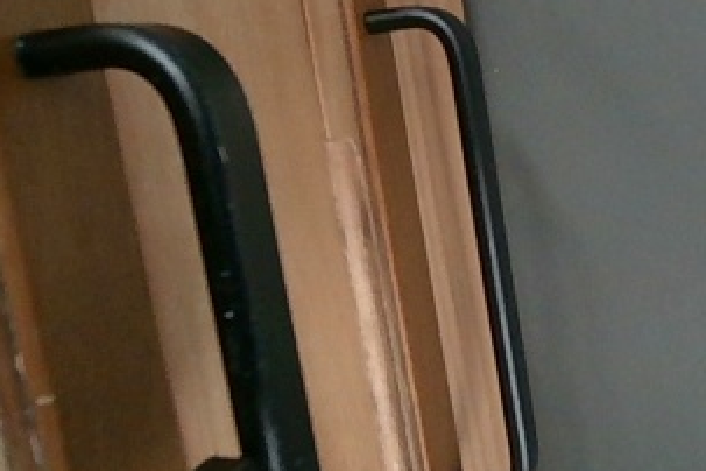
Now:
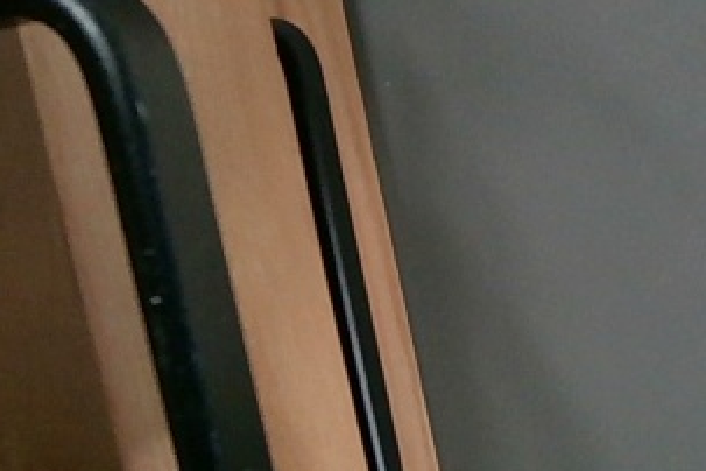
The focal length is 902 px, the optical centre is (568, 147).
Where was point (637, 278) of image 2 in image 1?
out of view
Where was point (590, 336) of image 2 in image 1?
[683, 322]
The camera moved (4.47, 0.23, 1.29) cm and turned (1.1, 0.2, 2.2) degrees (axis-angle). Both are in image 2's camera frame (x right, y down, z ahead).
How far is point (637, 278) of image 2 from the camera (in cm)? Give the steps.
Match in image 1: out of view, so can't triangulate
Depth ≈ 39.1 cm
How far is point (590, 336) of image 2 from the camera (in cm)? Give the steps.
Match in image 1: (683, 322)
Lens distortion: small
Without the rotation = (683, 322) rotated by (-1.1, -0.2, -2.2) degrees = (687, 335)
Parallax in x = 687 - 590 = 97 px
Pixels from centre = 687 - 568 = 119 px
Depth = (focal length · move right - pixels from centre · move ahead) / parallax = (902 · 4.47 - 119 · 1.29) / 97 = (4031.94 - 153.51) / 97 = 3878.43 / 97 = 40.0 cm
